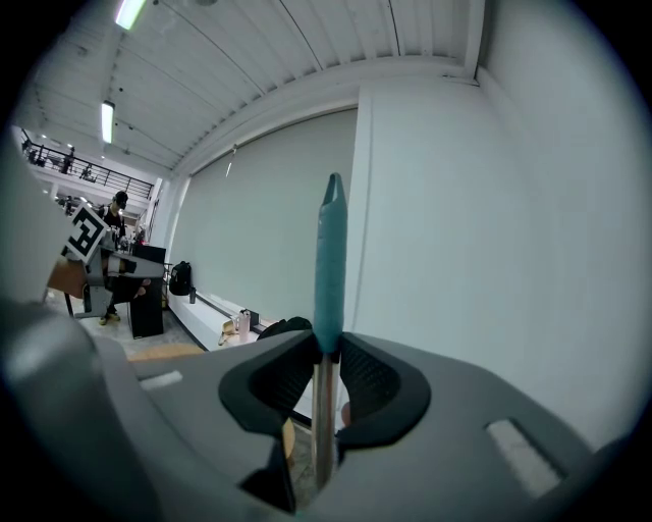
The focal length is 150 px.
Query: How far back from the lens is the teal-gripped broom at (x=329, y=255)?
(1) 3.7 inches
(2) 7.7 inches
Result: 1
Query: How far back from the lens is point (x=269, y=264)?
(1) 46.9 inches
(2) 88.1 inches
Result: 1
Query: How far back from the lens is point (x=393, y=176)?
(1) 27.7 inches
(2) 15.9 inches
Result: 1
